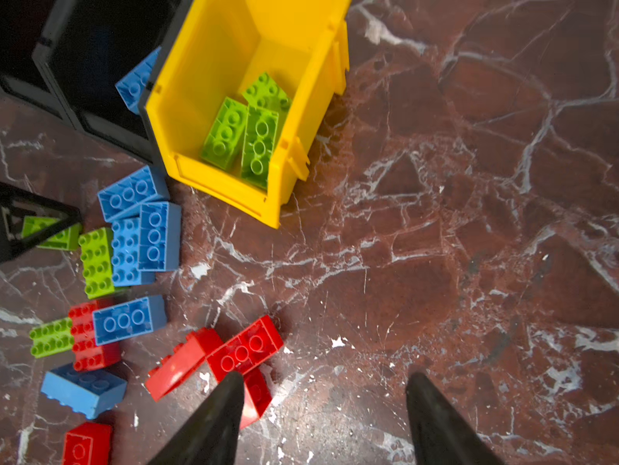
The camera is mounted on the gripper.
Which gripper side, right or left, should face the blue lego at <159, 215> for a sideways push, as the camera sees it? -> left
After a horizontal flip of this photo, the gripper would be on which side of the blue brick at <89, 391>: left or right? -> left
